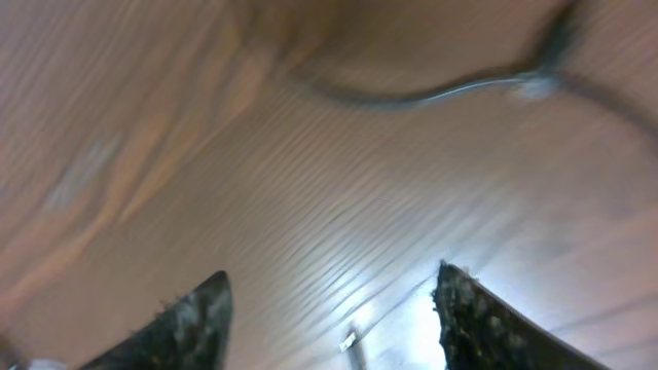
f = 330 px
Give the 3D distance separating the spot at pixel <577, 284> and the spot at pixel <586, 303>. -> 13 millimeters
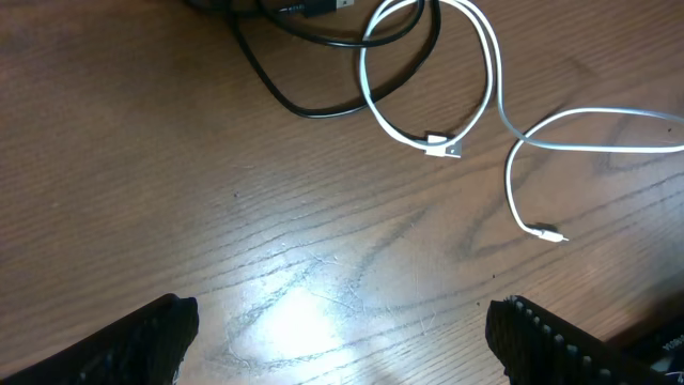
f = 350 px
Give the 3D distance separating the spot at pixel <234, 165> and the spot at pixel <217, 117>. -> 31 millimeters
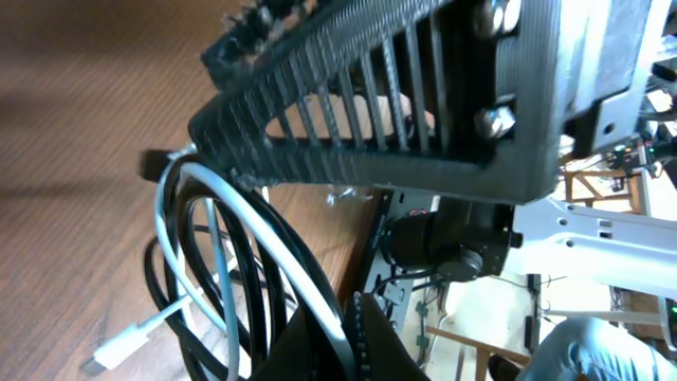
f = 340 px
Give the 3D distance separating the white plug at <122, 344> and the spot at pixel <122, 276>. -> 49 millimeters
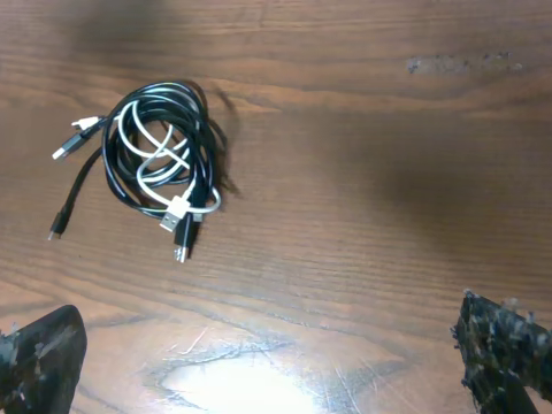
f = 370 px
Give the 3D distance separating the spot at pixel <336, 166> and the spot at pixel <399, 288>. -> 100 millimeters
